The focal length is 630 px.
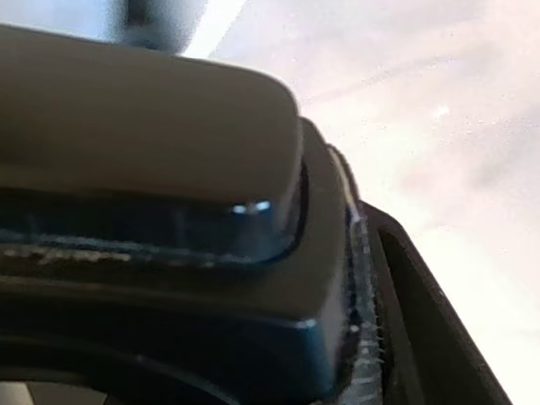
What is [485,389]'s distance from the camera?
0.083m

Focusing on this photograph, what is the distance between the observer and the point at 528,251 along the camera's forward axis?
310 mm

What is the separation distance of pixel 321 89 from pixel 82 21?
0.211 m

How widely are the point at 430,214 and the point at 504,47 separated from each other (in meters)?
0.100

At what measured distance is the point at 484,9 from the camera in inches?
11.34

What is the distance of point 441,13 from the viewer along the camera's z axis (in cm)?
30.6

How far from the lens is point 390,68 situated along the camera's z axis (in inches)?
13.42

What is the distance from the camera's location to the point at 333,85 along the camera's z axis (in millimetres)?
378

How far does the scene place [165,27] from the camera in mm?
508

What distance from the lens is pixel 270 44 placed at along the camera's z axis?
411mm

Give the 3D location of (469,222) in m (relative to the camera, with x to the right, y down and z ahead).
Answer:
(0.104, 0.011, 0.333)

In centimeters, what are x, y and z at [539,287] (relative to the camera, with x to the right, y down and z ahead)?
(13.3, 4.2, 31.2)

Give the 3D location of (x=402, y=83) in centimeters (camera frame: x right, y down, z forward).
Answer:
(6.9, -6.1, 33.7)

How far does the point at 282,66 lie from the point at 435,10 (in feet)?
0.406

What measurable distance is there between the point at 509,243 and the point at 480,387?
0.825 ft

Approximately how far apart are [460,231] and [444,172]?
0.107 ft

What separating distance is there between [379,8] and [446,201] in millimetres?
106

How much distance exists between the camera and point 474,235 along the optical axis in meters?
0.332
